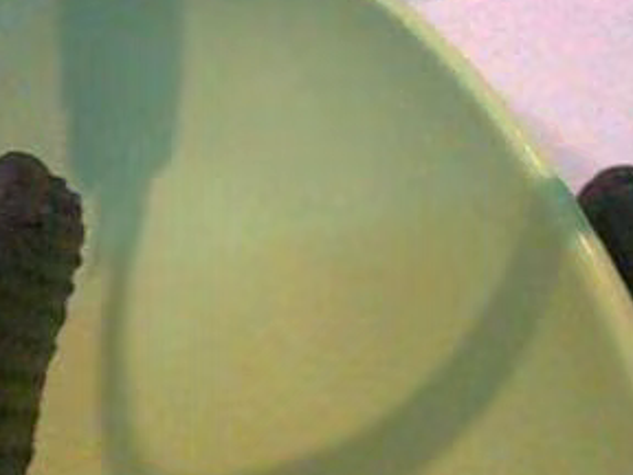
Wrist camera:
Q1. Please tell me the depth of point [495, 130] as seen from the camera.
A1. approx. 0.103 m

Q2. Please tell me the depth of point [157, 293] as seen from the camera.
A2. approx. 0.162 m

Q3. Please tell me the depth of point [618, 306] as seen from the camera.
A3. approx. 0.086 m

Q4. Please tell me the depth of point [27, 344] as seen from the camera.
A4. approx. 0.085 m

